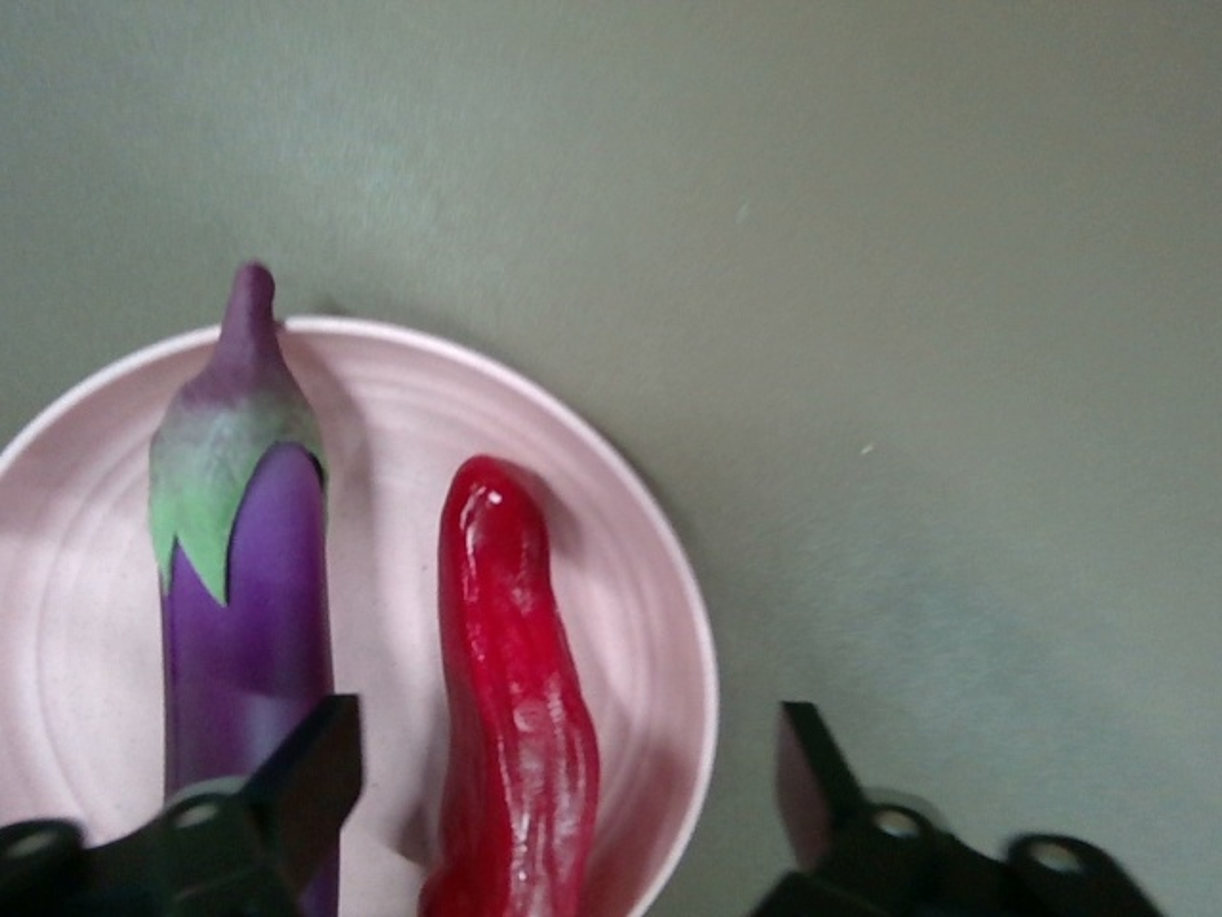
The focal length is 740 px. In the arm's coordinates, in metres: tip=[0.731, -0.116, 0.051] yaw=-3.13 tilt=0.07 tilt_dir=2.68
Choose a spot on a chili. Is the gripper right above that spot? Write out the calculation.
Chili: at (512, 698)
Spot straight below the gripper: (570, 717)
Gap right in the picture ≈ -0.013 m
Gap up in the picture ≈ 0.006 m
Picture right, in the arm's axes = (cos(yaw), sin(yaw)) = (cos(-3.13), sin(-3.13)) = (-1.000, -0.012)
Picture up, in the arm's axes = (-sin(yaw), cos(yaw)) = (0.012, -1.000)
Move = gap right × picture right + gap up × picture up = -0.013 × (-1.000, -0.012) + 0.006 × (0.012, -1.000) = (0.013, -0.006) m
Goal = tip + move = (0.731, -0.116) + (0.013, -0.006) = (0.744, -0.122) m
Distance to move = √(0.013² + (-0.006)²) = 0.014 m
Lined up (within 0.02 m)? 0.014 < 0.02, so yes
